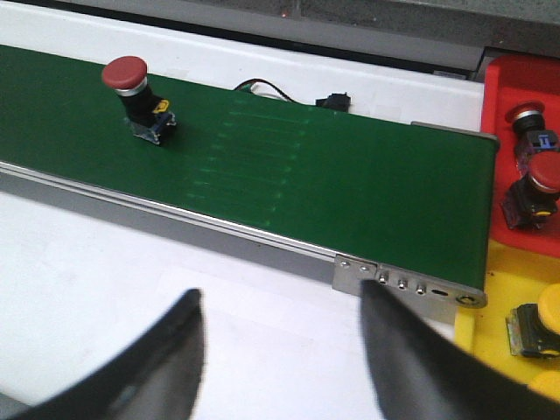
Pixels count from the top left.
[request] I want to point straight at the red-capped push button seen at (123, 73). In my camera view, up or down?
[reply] Up in the wrist-cam view.
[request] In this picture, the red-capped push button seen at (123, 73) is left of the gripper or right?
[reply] For the red-capped push button seen at (123, 73), it's left.
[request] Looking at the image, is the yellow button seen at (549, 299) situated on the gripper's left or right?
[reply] Right, judging by the image.
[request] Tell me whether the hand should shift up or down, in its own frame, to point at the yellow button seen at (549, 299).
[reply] To aim directly at the yellow button seen at (549, 299), the end effector must shift, in its own frame, down.
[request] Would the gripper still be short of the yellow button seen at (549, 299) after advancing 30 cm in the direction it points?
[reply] no
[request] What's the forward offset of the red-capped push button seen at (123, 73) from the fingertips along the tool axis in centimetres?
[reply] I'd say 27 cm.
